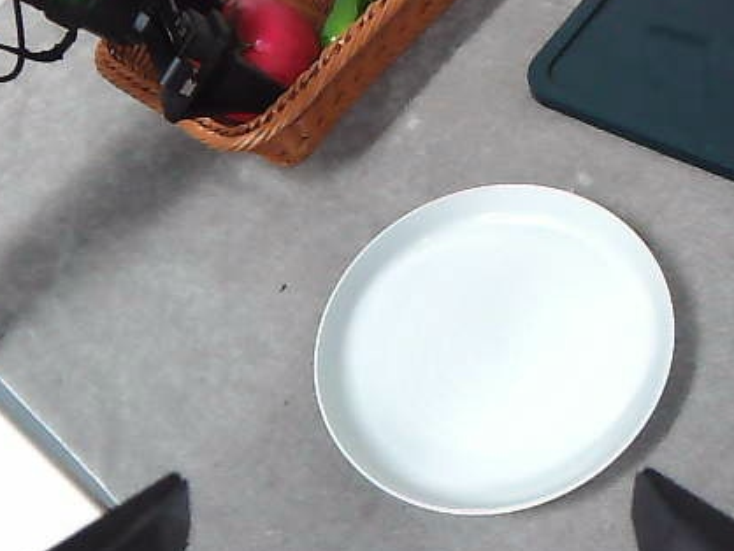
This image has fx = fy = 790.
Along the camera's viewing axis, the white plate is 410 mm out.
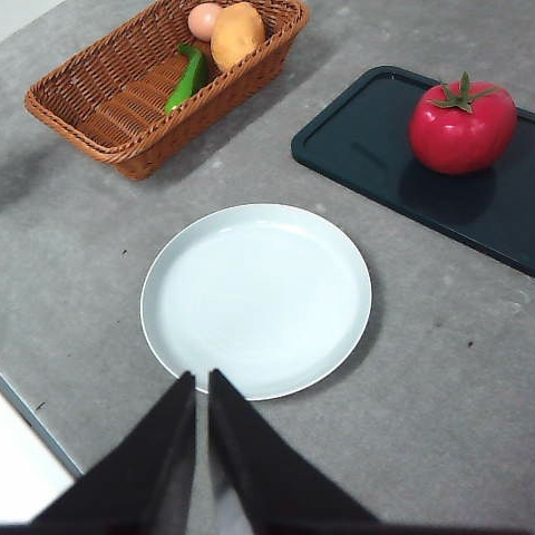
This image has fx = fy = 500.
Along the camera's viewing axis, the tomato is 398 mm out.
